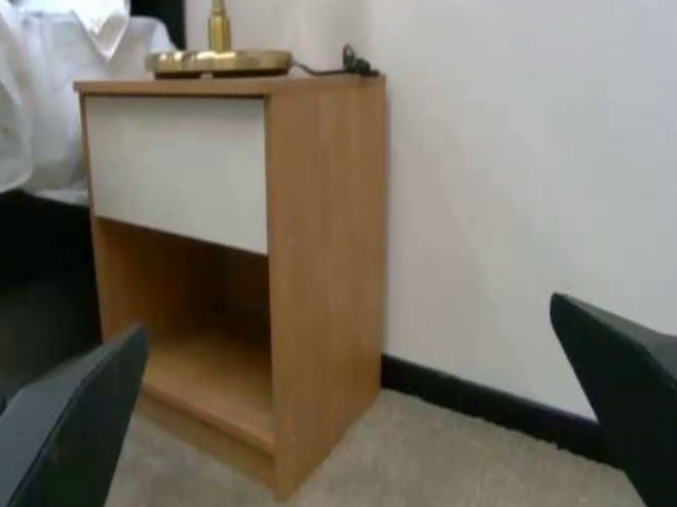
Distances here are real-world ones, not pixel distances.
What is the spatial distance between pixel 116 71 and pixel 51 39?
0.378ft

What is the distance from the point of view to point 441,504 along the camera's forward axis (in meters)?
0.709

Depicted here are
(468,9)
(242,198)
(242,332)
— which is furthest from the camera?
(242,332)

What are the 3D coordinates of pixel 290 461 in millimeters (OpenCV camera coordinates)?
(-69, 220, 706)

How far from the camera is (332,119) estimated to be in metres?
0.714

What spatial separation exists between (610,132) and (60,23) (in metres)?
0.871

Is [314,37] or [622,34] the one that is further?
[314,37]

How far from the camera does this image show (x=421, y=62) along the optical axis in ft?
2.722

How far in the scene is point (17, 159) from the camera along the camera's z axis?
2.296ft

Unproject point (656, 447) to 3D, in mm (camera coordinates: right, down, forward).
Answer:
(57, 26, 93)

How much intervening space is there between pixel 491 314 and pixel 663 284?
0.237 metres

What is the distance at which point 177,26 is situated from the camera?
1.060m

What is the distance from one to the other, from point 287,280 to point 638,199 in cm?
48.4

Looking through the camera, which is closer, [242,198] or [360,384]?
[242,198]

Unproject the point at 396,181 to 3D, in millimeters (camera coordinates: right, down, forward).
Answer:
(98, -94, 887)

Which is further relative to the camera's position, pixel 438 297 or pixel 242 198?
pixel 438 297

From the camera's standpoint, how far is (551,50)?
732 mm

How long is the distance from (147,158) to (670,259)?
0.728 m

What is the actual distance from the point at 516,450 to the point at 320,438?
1.024ft

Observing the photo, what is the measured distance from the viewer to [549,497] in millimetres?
721

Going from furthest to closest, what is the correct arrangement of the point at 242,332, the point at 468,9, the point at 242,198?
the point at 242,332 → the point at 468,9 → the point at 242,198

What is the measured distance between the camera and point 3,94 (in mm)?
642

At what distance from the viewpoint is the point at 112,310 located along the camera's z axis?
860mm
